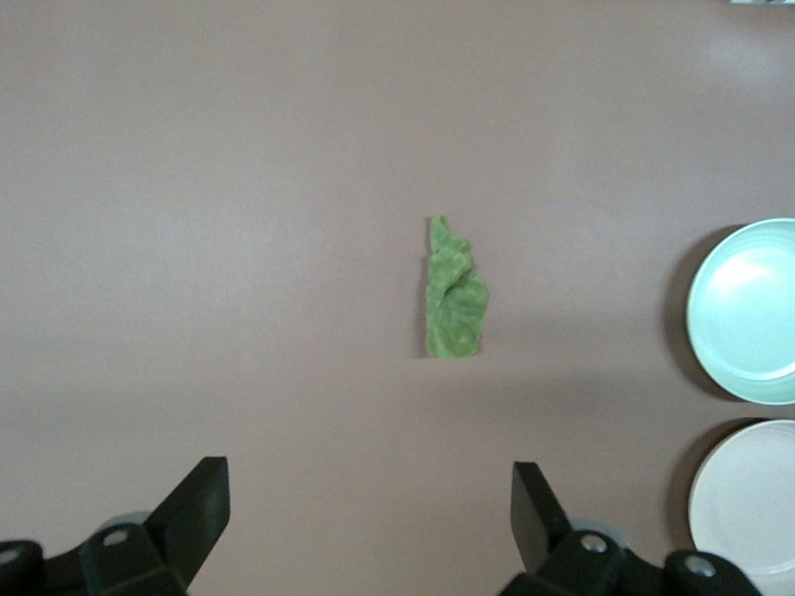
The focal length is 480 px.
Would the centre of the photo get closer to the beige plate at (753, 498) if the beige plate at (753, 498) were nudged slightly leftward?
yes
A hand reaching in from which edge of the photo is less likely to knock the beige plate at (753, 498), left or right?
left
